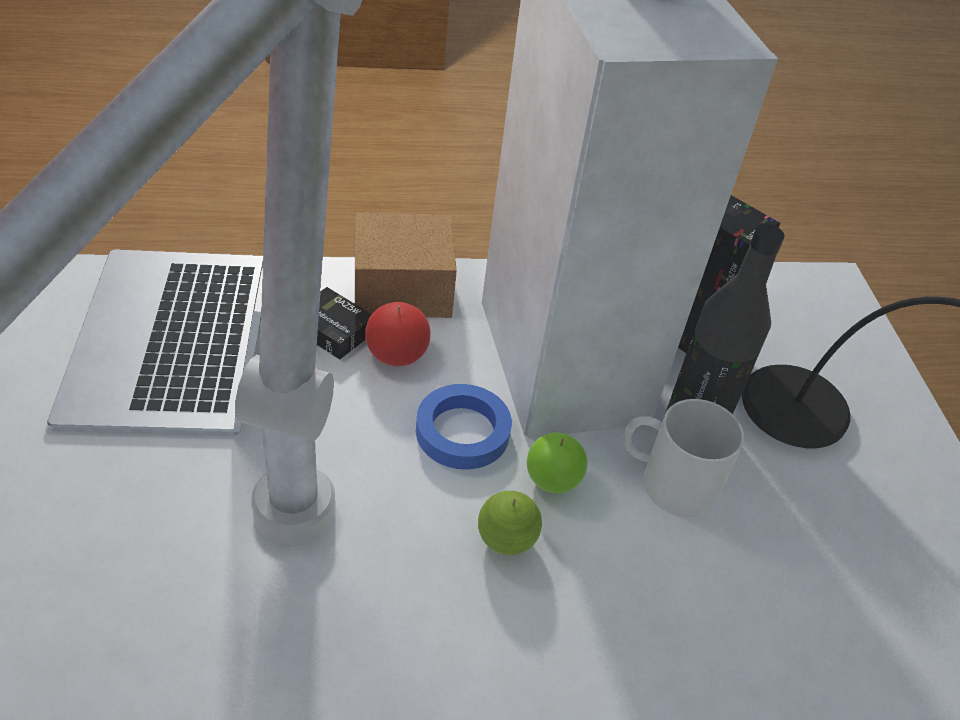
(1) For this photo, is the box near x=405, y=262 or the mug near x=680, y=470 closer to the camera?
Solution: The mug, I think.
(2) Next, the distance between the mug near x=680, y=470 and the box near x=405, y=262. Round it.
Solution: Roughly 0.44m in a straight line.
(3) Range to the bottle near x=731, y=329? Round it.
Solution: It's 1.01m away.
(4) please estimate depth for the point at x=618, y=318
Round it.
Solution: 1.01m from the camera.
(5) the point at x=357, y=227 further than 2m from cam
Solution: nope
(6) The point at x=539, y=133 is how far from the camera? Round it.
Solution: 0.96m from the camera.
